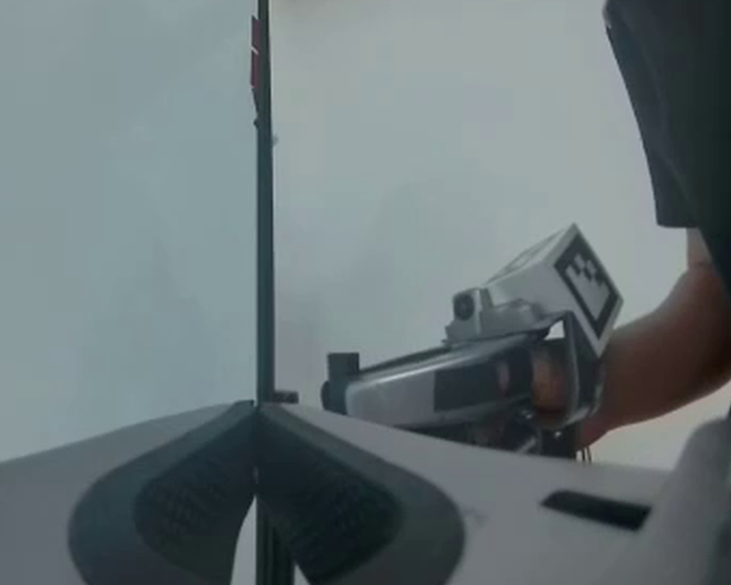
[request] How long would a straight line from the spot at (282, 20) to the spot at (136, 332) be, in inches? No need to be exact. Number only.
[reply] 56
[request] Estimate the distance from the camera to the spot at (136, 351). (Unit: inches) No need to be exact. Number only.
[reply] 6
[request] The spot at (424, 426) — depth, in inches? No need to be exact. Number only.
[reply] 7
[request] Which one is less deep in the scene, the spot at (136, 332) or the spot at (538, 138)?
[reply] spot at (136, 332)
[request] which of the spot at (282, 20) and the spot at (179, 237) does the camera see from farther away
[reply] spot at (282, 20)
[request] Depth to the spot at (330, 56), please. (Unit: inches) No need to be exact. Number only.
[reply] 40
